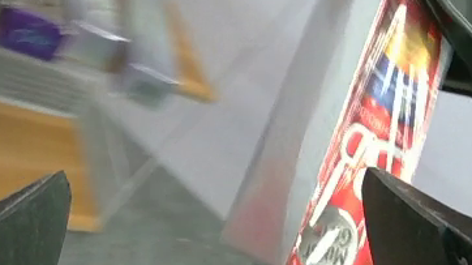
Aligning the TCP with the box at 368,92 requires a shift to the right.
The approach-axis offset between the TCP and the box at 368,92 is two inches.
